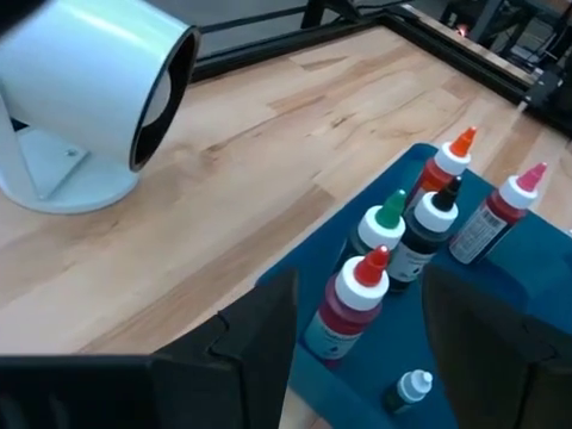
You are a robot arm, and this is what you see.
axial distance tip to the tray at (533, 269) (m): 0.239
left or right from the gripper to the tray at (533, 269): right
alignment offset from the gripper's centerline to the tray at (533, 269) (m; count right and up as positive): (0.189, -0.120)
